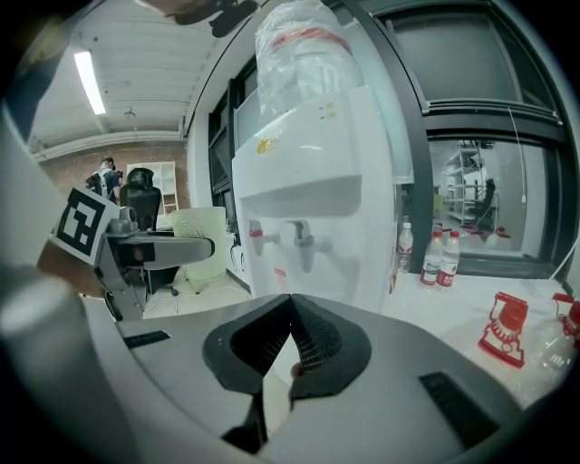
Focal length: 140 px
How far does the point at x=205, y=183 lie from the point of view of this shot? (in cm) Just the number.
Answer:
200.4
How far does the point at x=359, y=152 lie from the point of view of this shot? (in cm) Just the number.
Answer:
11.9
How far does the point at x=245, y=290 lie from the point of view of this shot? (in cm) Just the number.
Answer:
110.1
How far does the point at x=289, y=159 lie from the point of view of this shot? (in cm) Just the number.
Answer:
17.1
